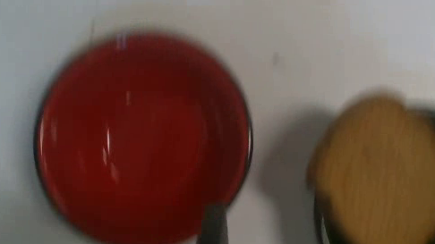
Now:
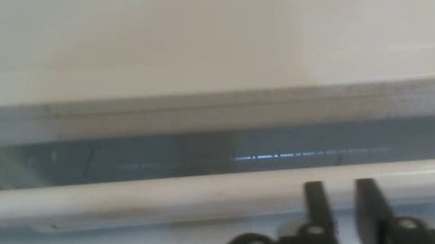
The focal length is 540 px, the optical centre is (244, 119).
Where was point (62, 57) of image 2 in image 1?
out of view
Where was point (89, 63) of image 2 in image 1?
out of view
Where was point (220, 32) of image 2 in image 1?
out of view
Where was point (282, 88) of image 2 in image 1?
out of view
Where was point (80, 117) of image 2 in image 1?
out of view
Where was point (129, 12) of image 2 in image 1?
out of view
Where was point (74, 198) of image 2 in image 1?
out of view
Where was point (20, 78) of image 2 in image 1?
out of view
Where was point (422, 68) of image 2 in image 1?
out of view
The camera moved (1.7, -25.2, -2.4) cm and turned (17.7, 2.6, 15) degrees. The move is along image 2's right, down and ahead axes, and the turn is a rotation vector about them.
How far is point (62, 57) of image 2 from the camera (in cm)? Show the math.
In image 1: out of view, so can't triangulate
Depth: about 29.9 cm
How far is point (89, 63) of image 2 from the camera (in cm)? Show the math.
In image 1: out of view, so can't triangulate
Depth: about 29.8 cm
